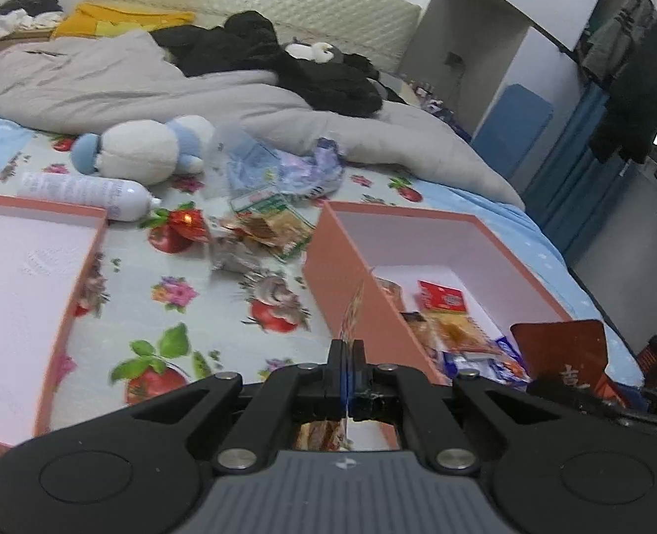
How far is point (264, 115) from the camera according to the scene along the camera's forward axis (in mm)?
749

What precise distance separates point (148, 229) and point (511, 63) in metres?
2.053

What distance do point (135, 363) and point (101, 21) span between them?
1.660 m

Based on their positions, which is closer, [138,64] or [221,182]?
[221,182]

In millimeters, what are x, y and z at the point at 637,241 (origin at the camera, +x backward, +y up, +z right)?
(-1737, 155, 1949)

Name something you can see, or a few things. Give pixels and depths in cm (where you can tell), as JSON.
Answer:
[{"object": "box", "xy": [398, 213], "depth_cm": 55.6}, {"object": "white bottle", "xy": [86, 191], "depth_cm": 43.5}, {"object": "grey duvet", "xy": [150, 84], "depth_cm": 71.6}, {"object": "plush toy", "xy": [145, 148], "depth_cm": 48.3}, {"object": "thin red-and-yellow snack packet", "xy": [355, 310]}, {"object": "dark red bag", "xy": [567, 353], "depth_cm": 15.5}]

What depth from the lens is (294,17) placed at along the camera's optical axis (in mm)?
1653

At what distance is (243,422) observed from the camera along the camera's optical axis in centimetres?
7.5

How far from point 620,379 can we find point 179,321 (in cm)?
86.5

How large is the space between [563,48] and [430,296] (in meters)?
2.100

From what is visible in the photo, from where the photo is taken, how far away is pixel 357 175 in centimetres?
86.7

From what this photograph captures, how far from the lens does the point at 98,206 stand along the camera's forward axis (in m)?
0.446

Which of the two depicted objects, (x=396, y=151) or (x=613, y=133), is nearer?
(x=396, y=151)

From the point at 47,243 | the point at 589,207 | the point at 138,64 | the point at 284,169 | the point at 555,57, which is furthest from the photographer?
the point at 589,207

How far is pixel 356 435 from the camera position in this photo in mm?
366

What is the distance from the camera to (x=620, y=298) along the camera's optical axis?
6.129 feet

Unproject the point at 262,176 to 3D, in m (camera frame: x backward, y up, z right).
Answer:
(-0.673, 0.168, -0.124)

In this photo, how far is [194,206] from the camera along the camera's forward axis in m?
0.575
